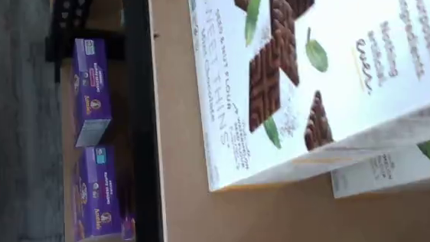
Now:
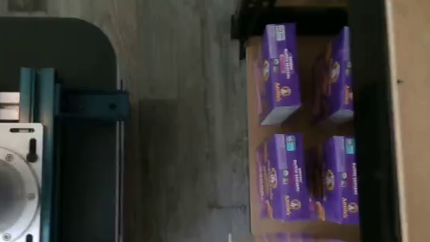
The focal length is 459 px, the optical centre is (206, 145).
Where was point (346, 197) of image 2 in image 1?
hidden
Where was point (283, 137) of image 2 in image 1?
[93, 150]
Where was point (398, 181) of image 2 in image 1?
[157, 128]
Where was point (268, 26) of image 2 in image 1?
[76, 40]
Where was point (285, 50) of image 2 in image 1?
[95, 64]
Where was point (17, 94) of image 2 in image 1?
out of view
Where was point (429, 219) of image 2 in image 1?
[185, 160]
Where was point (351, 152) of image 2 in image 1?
hidden
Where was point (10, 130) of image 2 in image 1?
out of view
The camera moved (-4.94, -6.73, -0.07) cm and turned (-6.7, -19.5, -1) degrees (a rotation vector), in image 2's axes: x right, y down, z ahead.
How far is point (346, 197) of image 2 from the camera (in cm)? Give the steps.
In image 1: hidden, so can't triangulate
Estimated depth ≈ 72.8 cm
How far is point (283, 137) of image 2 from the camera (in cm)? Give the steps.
In image 1: (93, 150)
Lens distortion: small
Without the rotation = (93, 150) rotated by (6.7, 19.5, 1) degrees = (252, 96)
Parallax in y = 96 - 137 = -41 px
Pixels from centre = 96 - 145 = -49 px
Depth = (focal length * move down - pixels from centre * move ahead) / parallax = (459 * (-6.73) - (-49) * (-0.07)) / (-41) = (-3089.07 - 3.43) / (-41) = -3092.5 / (-41) = 75.4 cm
